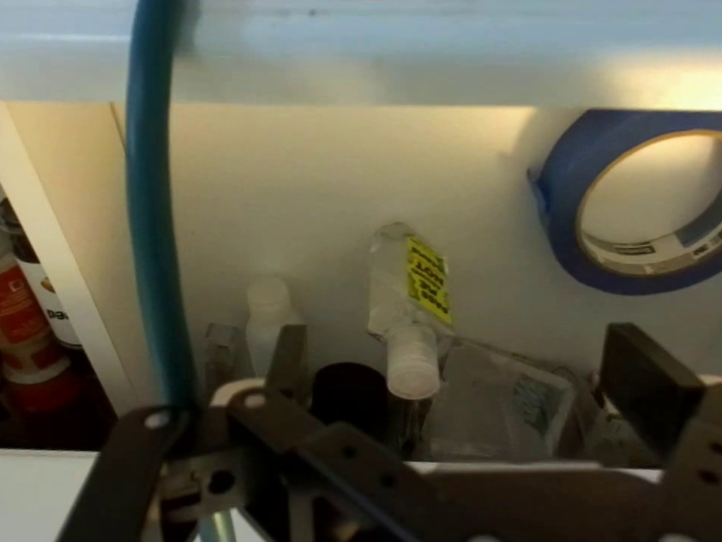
**Need the closer of the point at (471, 160) and the point at (89, 92) to the camera.**
point at (89, 92)

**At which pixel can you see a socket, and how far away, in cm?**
not in view

**Guess how far the smaller whitish bottle is from the lens. (Unit: cm) Just the number.**
31.0

**Point to a blue tape roll, then give the depth in cm.**
(668, 204), 28.8 cm

**Please determine how far apart the point at (66, 268) and the point at (40, 152) are. (Unit: cm) Just the number.**
5.1

